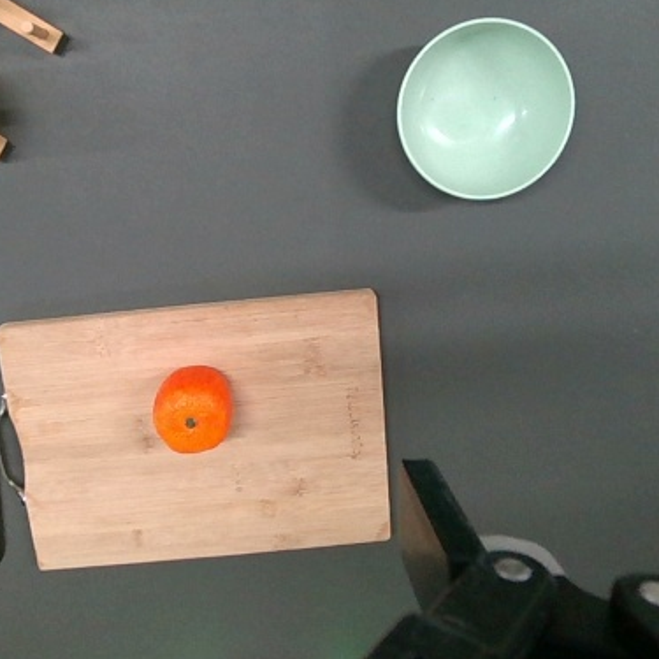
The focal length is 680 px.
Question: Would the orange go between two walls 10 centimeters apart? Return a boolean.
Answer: true

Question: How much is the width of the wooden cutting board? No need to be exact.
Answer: roughly 32 centimeters

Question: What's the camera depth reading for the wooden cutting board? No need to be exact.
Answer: Approximately 62 centimeters.

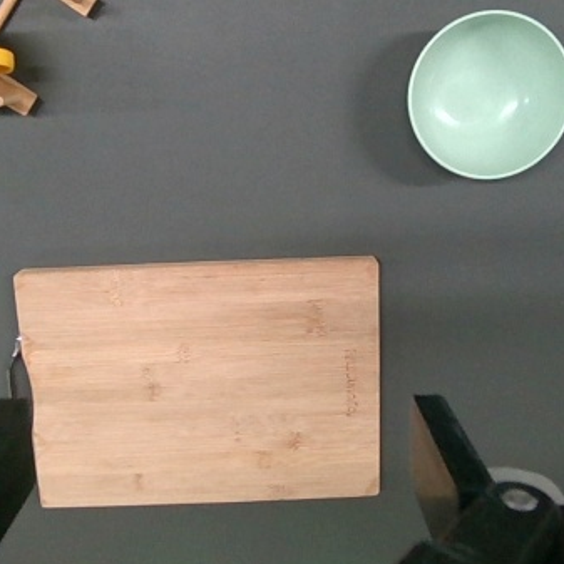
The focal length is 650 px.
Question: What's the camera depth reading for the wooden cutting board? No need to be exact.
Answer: Approximately 61 centimeters.

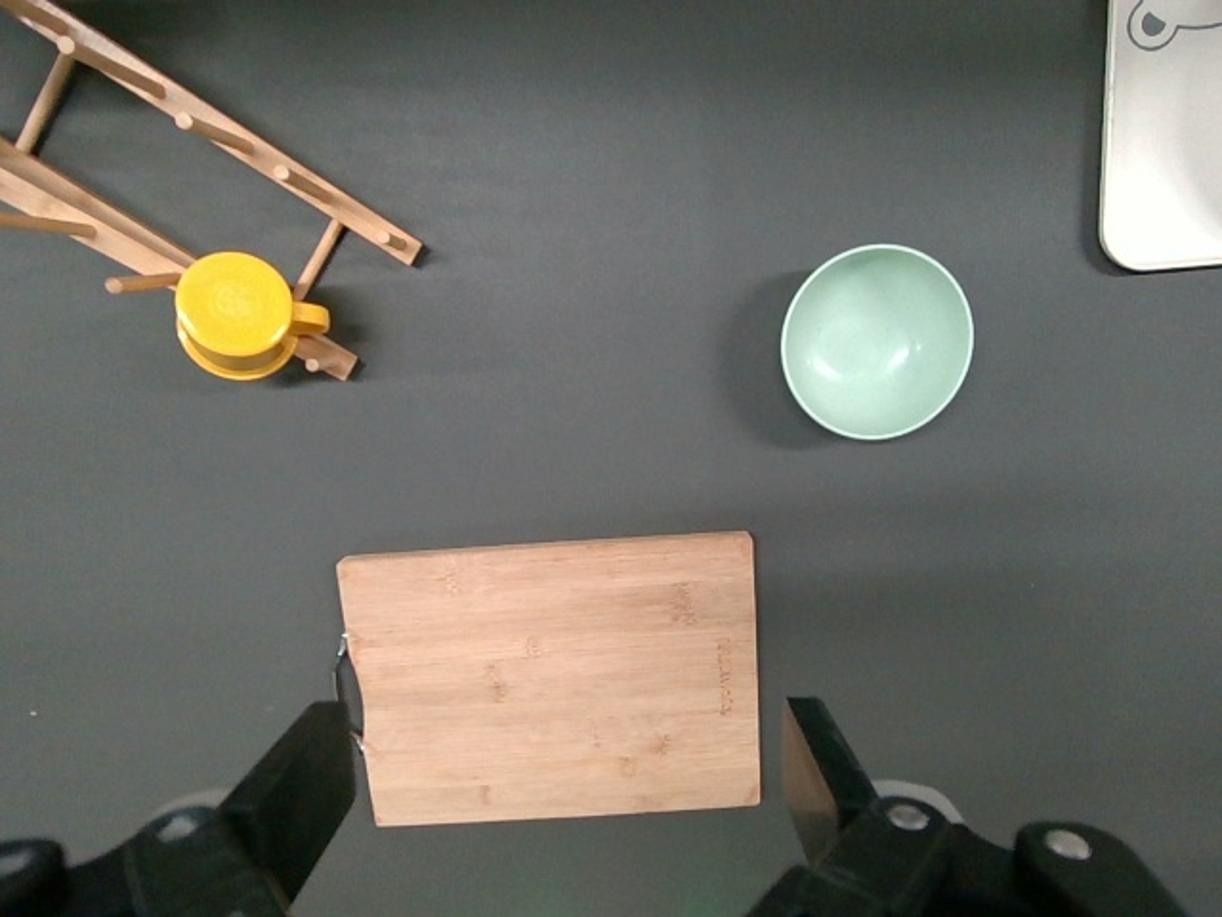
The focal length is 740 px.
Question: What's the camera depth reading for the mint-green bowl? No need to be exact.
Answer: Approximately 55 centimeters.

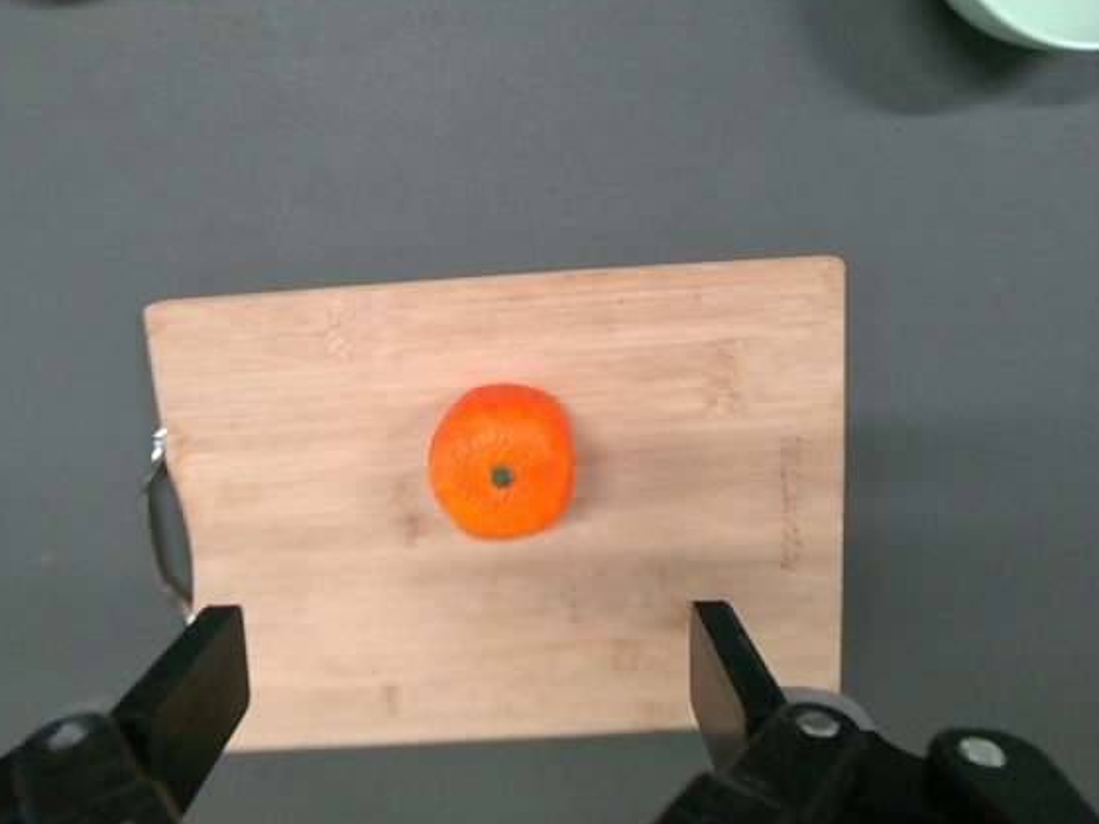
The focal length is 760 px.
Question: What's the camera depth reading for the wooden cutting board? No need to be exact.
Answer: Approximately 39 centimeters.

